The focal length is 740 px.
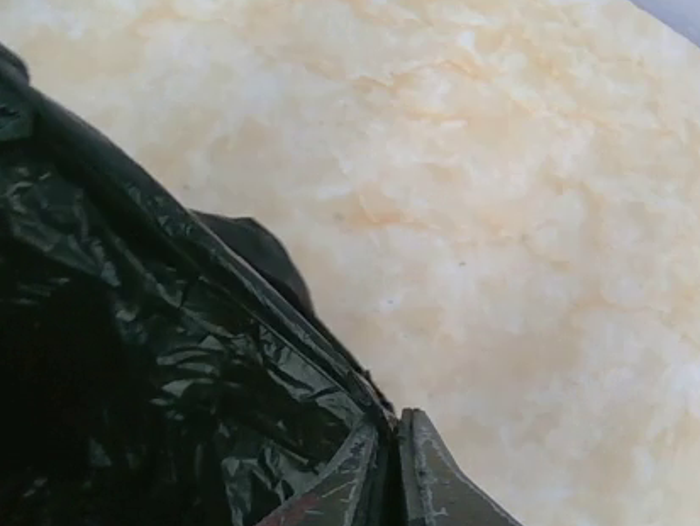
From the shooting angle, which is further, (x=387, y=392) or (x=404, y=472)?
(x=387, y=392)

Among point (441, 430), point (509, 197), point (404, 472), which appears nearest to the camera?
point (404, 472)

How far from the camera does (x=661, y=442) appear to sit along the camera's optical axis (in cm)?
46.4

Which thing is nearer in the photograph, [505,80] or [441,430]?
[441,430]

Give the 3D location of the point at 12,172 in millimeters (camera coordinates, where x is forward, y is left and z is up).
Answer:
(189, 82, 22)

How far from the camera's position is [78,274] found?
0.20 metres

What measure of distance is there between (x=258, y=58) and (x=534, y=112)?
0.20 m

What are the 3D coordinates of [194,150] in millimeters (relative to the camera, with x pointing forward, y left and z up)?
(501, 101, 73)

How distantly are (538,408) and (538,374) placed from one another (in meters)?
0.02

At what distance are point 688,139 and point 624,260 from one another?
107mm

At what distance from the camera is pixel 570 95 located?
1.719 ft

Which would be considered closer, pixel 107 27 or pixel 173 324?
pixel 173 324

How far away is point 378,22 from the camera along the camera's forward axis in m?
0.53

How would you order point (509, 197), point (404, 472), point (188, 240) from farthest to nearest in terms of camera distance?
point (509, 197) > point (188, 240) > point (404, 472)

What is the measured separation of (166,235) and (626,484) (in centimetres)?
38.6

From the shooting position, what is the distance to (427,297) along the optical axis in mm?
482

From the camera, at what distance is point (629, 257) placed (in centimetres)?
49.6

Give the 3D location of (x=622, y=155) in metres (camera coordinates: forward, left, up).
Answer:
(0.515, -0.195, 0.077)

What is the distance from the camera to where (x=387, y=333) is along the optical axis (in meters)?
0.47

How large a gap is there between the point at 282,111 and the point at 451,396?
222mm

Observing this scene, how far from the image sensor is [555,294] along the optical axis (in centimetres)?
48.7

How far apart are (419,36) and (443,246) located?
6.07 inches

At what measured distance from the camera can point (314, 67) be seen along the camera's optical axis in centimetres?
52.0
